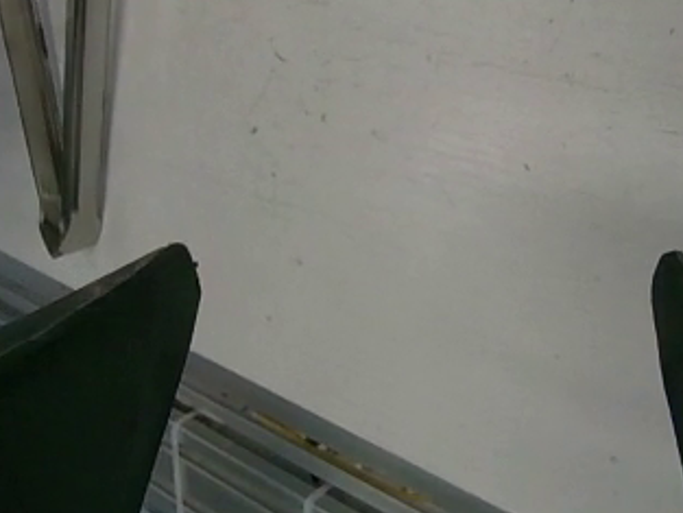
From the camera's point of view, which is nearer: the surface at (68, 249) or the surface at (542, 376)? Answer in a sentence.
Between the surface at (68, 249) and the surface at (542, 376), the one that comes first in depth is the surface at (542, 376).
Need depth of the surface at (101, 411) from the camera. Answer in a sentence.
Relative to the camera, the surface at (101, 411) sits at a depth of 0.120 metres.
How far from the camera would you say the surface at (422, 206) is? Answer in a sentence.
The image puts the surface at (422, 206) at a depth of 0.320 metres.
